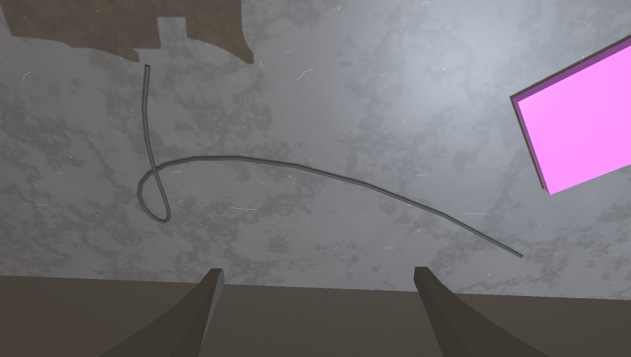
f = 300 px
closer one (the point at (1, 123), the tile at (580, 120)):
the tile at (580, 120)
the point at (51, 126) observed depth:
28.4 cm
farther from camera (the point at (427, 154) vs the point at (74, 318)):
the point at (74, 318)
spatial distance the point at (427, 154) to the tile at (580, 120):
11.6 cm
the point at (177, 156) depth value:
29.4 cm
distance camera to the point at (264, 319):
176.6 cm
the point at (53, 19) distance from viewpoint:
23.3 cm
